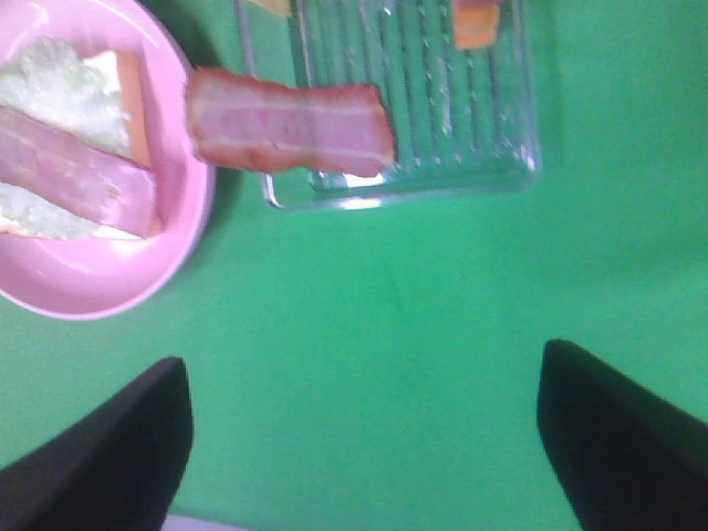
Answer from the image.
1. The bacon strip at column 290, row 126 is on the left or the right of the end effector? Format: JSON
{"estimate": "left"}
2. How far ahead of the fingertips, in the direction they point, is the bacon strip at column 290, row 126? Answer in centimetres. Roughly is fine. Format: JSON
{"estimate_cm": 17}
